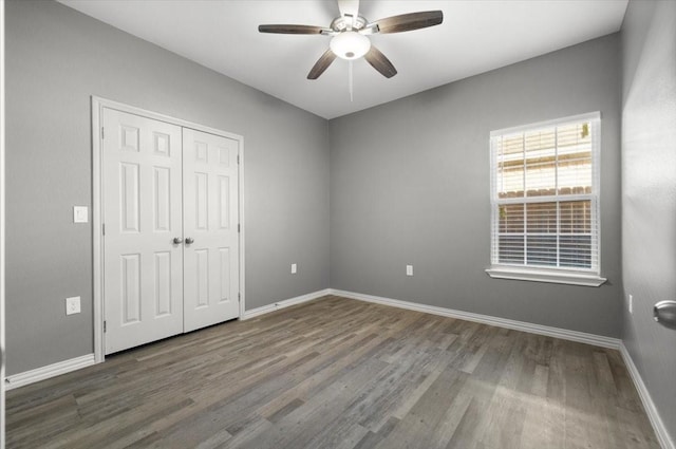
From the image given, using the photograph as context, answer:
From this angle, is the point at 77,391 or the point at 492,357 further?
the point at 492,357

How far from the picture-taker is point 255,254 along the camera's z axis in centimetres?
382

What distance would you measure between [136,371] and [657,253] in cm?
343

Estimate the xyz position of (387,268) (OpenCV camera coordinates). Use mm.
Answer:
(670, 605, 4293)

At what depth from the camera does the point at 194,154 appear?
3223 mm

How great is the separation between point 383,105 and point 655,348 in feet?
12.0

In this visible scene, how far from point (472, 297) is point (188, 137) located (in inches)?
137

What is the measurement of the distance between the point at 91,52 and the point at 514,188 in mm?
4061

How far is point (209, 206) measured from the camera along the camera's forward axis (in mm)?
3354

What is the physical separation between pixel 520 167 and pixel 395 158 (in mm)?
1482

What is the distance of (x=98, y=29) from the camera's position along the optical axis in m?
2.59

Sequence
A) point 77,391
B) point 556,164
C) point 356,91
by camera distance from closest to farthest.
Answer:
1. point 77,391
2. point 556,164
3. point 356,91

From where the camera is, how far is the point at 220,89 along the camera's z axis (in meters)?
3.45

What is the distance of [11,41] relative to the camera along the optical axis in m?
2.18

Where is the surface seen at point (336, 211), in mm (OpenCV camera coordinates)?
(-24, -196, 4855)

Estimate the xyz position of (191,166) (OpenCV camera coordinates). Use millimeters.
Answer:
(-1483, -589, 3191)

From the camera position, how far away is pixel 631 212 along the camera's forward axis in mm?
2314

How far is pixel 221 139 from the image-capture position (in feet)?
11.3

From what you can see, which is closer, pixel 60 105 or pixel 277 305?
pixel 60 105

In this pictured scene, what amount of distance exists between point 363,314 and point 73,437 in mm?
2748

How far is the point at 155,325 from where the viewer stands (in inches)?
114

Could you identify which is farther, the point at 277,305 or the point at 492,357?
the point at 277,305

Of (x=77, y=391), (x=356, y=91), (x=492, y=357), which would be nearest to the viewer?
(x=77, y=391)
